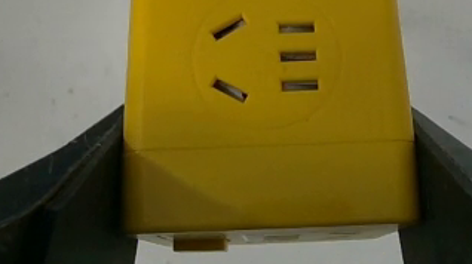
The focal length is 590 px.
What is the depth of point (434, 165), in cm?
10.6
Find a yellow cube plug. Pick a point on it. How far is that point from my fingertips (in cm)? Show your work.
Where the fingertips would meet: pixel (270, 118), depth: about 14.9 cm
Yellow cube plug: pixel (269, 120), depth: about 11.6 cm
Ahead = object depth - fingertip depth = 11.6 - 14.9 = -3.3 cm
Right of the fingertips: about 0.0 cm
Down from the fingertips: about -0.3 cm
Total distance = sqrt(ahead^2 + right^2 + down^2) = sqrt((-3.3)^2 + 0.0^2 + (-0.3)^2) = 3.3 cm
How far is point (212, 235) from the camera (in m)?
0.115
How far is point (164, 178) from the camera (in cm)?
11.3
